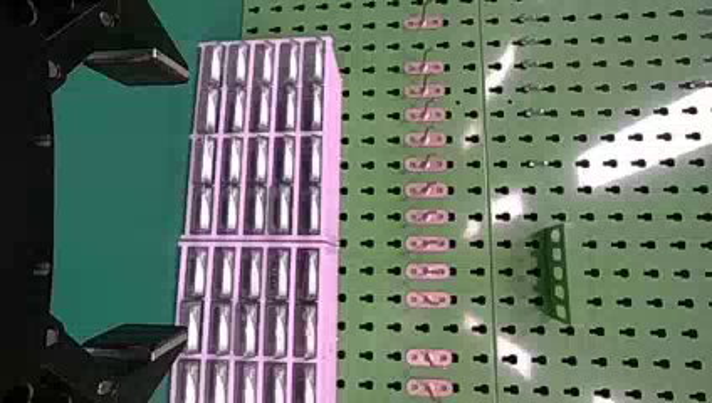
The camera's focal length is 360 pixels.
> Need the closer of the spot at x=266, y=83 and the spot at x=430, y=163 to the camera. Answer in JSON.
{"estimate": "spot at x=266, y=83"}
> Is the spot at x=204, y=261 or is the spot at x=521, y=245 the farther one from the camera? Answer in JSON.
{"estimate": "spot at x=521, y=245"}
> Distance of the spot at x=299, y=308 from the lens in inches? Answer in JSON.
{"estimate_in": 20.2}
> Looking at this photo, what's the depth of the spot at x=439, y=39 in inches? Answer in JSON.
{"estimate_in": 28.6}
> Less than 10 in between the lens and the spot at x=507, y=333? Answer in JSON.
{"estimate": false}
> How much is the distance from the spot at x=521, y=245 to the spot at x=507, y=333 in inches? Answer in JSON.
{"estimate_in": 6.2}
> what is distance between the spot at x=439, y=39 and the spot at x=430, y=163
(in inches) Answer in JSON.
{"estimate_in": 10.2}
